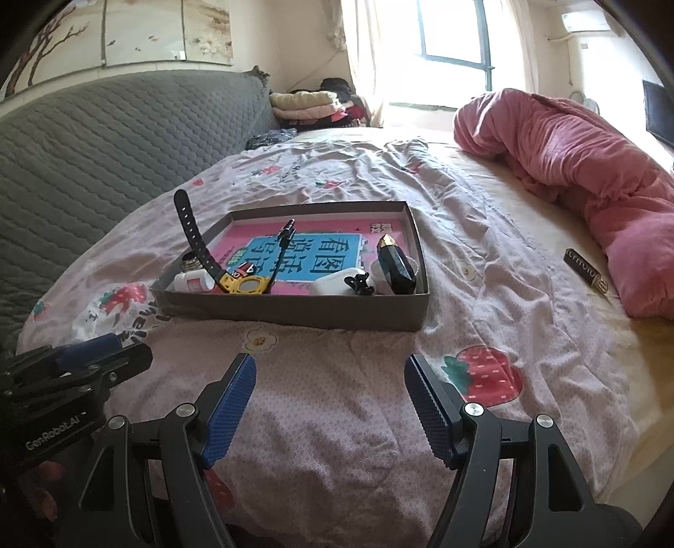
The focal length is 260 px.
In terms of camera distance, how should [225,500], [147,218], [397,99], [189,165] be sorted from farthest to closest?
[397,99]
[189,165]
[147,218]
[225,500]

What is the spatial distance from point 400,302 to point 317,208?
253 millimetres

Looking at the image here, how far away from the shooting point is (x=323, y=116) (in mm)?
1617

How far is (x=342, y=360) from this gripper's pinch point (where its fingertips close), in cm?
8.5

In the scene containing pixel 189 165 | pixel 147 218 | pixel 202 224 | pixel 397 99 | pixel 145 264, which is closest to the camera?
pixel 145 264

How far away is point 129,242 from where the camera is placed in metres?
0.440

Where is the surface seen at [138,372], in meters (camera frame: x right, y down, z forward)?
(-0.121, 0.052, 0.124)

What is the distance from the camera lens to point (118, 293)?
292 millimetres

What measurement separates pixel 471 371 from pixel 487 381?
0.016 m

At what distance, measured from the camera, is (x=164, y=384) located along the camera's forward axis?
19.4cm

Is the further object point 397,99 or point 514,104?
point 397,99

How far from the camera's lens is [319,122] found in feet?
5.433

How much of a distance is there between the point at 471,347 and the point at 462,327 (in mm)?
20

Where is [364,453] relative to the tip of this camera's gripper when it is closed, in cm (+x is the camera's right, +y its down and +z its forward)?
(1.9, 6.8, 1.2)

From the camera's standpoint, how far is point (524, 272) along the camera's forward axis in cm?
25.9

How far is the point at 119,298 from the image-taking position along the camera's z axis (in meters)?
0.288

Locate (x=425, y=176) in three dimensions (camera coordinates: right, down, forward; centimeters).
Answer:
(22.1, -26.8, 54.8)

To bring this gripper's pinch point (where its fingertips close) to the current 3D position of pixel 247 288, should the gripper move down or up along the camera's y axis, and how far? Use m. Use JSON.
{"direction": "up", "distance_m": 0.038}

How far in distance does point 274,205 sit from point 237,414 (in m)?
0.474

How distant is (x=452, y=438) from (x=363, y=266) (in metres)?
0.241

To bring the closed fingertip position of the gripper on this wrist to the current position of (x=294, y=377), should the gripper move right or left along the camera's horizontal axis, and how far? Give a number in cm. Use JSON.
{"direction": "left", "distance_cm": 3.2}

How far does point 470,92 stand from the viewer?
230.1 cm

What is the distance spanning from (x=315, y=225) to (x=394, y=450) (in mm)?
334

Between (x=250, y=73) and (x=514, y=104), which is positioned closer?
(x=514, y=104)

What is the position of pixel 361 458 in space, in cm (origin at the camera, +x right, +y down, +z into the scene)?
(1.9, 10.6, 13.9)

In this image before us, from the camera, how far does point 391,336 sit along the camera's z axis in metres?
0.222

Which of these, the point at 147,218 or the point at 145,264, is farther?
the point at 147,218
